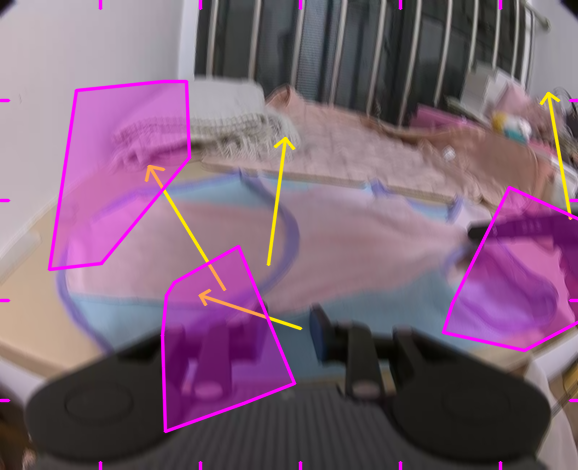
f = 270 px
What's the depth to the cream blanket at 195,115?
roughly 39.9 cm
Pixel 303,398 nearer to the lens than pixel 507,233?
yes
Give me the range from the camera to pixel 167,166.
roughly 40.2 cm
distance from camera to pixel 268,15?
roughly 61.7 cm
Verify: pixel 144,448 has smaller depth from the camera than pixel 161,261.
yes
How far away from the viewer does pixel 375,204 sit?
roughly 30.7 cm
